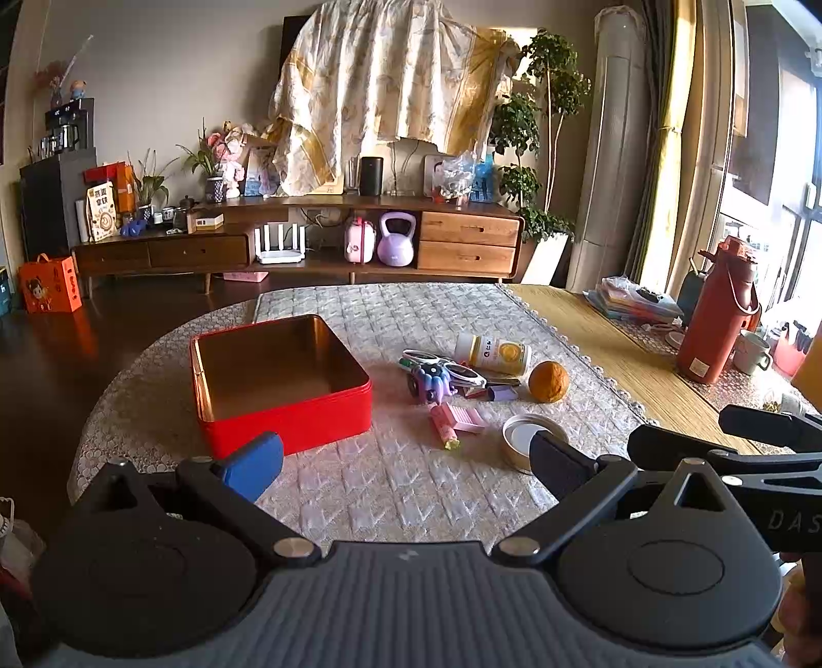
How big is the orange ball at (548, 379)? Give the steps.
Physical size ≈ 5.3 cm
Edge pixels: (548, 360), (548, 402)
Size in pixels = 402 - 360 = 42 px
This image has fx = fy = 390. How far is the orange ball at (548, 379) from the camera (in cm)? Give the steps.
Distance from the camera = focal length * physical size / size in pixels = 390 * 5.3 / 42 = 49.2 cm
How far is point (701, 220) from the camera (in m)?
1.492
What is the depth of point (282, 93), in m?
1.526
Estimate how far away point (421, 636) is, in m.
0.041
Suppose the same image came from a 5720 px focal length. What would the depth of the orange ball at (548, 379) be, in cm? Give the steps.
Distance from the camera = focal length * physical size / size in pixels = 5720 * 5.3 / 42 = 721.8 cm
